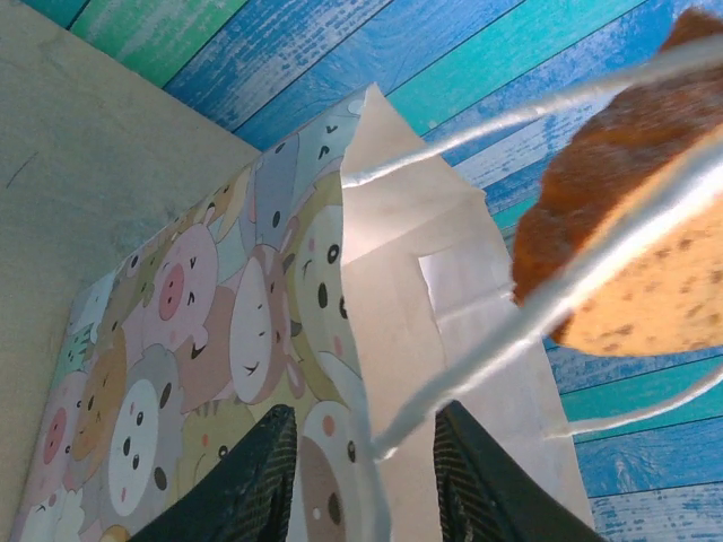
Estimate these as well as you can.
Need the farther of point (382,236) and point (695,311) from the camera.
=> Point (382,236).
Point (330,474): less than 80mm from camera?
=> No.
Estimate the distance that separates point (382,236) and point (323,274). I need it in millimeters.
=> 159mm.
